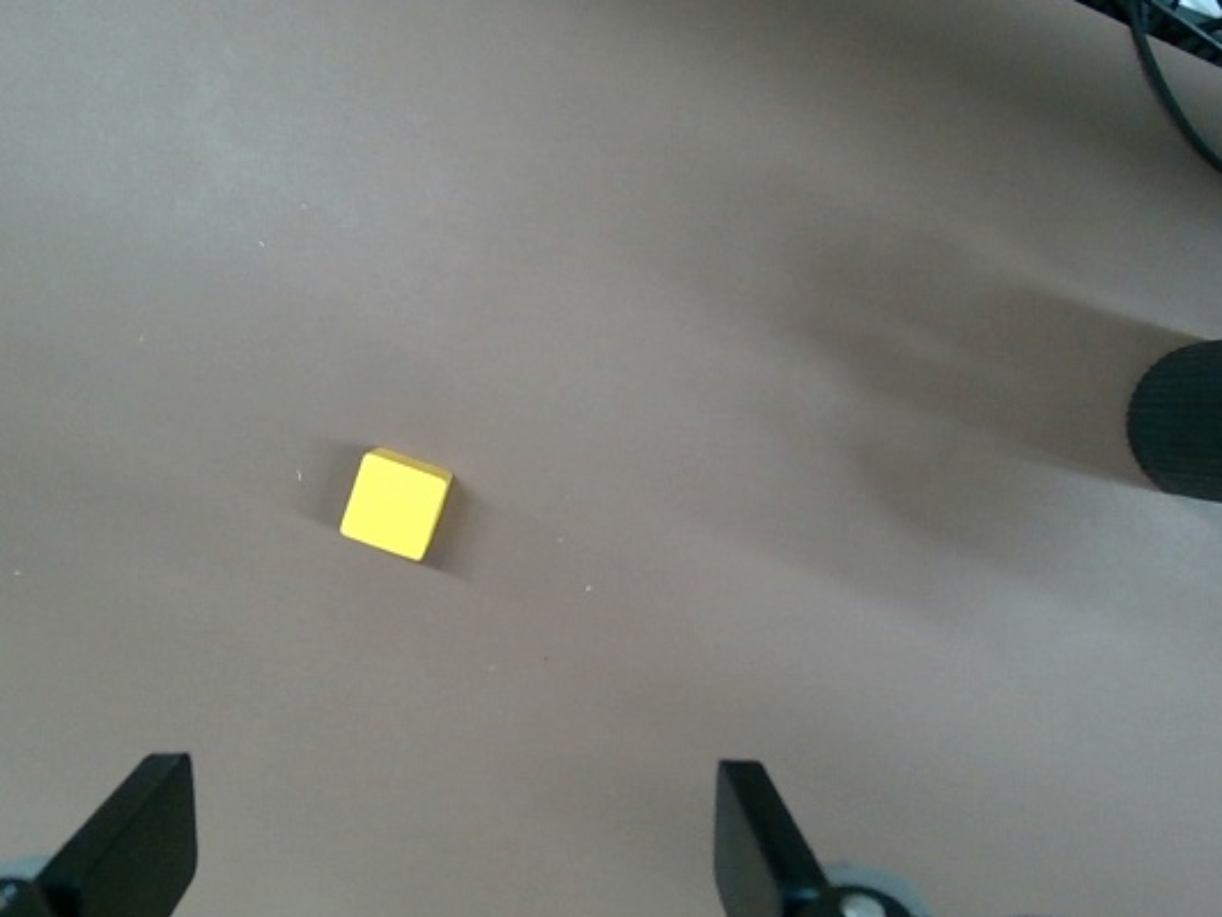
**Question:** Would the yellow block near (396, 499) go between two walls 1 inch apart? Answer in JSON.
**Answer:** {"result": false}

